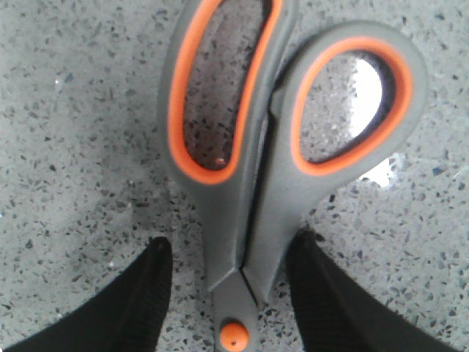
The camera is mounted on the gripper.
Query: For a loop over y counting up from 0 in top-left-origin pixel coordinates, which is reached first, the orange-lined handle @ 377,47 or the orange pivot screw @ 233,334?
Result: The orange-lined handle.
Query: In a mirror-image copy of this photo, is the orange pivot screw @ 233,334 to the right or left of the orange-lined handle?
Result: Right.
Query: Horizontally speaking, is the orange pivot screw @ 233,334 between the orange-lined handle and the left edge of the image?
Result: Yes.
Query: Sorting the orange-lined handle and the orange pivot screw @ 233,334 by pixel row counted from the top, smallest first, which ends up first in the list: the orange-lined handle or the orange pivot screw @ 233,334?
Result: The orange-lined handle.
